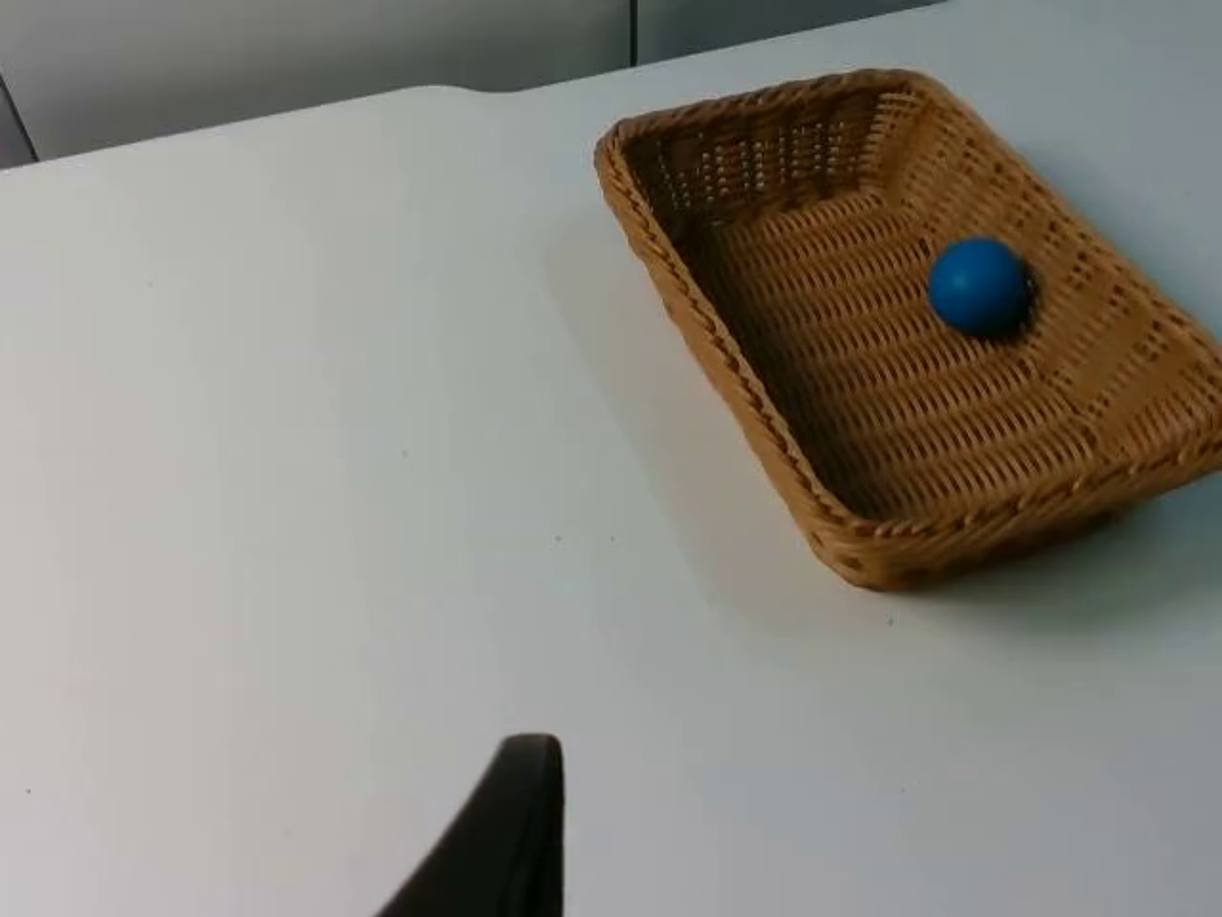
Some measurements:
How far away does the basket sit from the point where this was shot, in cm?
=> about 50.3 centimeters
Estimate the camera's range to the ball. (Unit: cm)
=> about 56.4 centimeters
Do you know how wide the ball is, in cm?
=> about 5.1 centimeters
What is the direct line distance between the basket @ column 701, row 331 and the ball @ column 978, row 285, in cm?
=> about 15.2 centimeters
